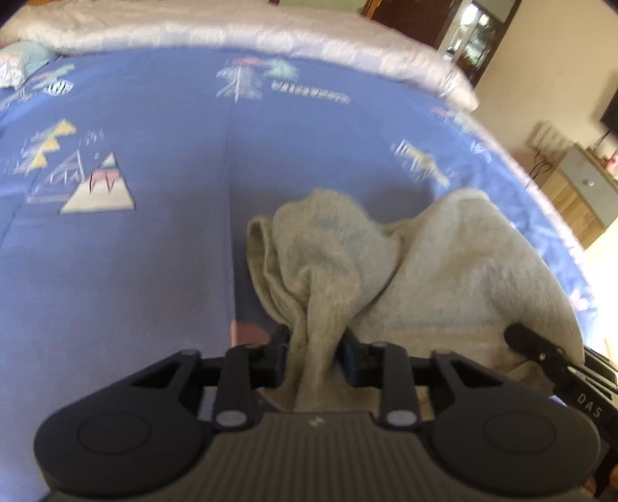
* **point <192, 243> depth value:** 21.6 centimeters.
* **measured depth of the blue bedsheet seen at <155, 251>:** 20.2 centimeters.
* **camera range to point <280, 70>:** 55.0 centimeters.
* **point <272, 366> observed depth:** 9.5 centimeters.
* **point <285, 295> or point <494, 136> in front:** Point <285, 295>.
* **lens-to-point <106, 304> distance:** 16.1 centimeters.
